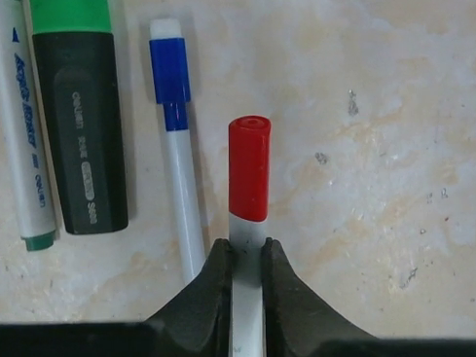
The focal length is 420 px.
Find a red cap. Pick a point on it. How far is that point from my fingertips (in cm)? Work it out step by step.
Where the fingertips would meet: pixel (250, 251), depth ≈ 14.9 cm
Red cap: pixel (250, 128), depth ≈ 11.3 cm
Ahead = object depth - fingertip depth = 11.3 - 14.9 = -3.6 cm
Right of the fingertips ≈ 0.0 cm
Down from the fingertips ≈ -3.7 cm
Total distance = sqrt(ahead^2 + right^2 + down^2) = sqrt((-3.6)^2 + 0.0^2 + (-3.7)^2) = 5.2 cm
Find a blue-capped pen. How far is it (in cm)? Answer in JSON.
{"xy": [166, 45], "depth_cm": 15.1}
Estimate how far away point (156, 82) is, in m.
0.154
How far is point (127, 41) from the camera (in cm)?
16.0
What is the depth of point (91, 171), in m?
0.156
